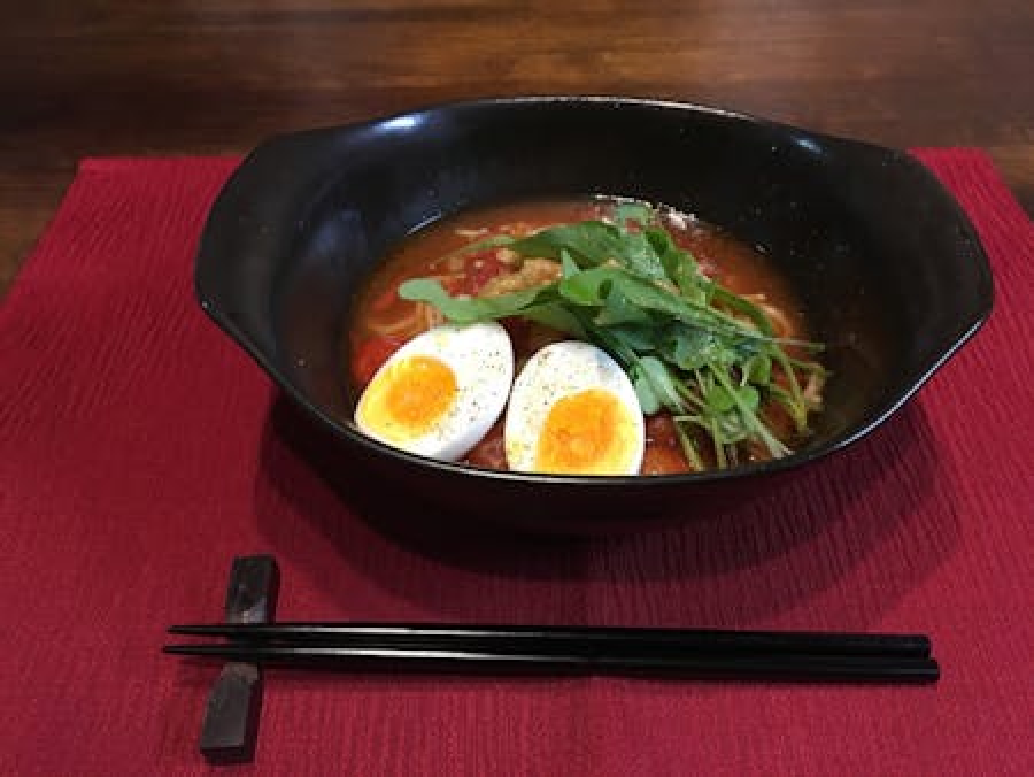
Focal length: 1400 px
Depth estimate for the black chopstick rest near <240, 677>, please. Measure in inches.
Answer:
In camera coordinates, the black chopstick rest near <240, 677> has a depth of 15.6 inches.
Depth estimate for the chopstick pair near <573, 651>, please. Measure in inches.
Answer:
In camera coordinates, the chopstick pair near <573, 651> has a depth of 15.7 inches.
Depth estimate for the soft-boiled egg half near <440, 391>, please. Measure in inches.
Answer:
In camera coordinates, the soft-boiled egg half near <440, 391> has a depth of 18.1 inches.
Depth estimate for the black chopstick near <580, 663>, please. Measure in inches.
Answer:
In camera coordinates, the black chopstick near <580, 663> has a depth of 15.6 inches.
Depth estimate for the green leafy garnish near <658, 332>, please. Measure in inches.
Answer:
In camera coordinates, the green leafy garnish near <658, 332> has a depth of 18.1 inches.
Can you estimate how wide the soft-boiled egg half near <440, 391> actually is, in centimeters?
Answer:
From the image, the width of the soft-boiled egg half near <440, 391> is estimated at 4.0 centimeters.
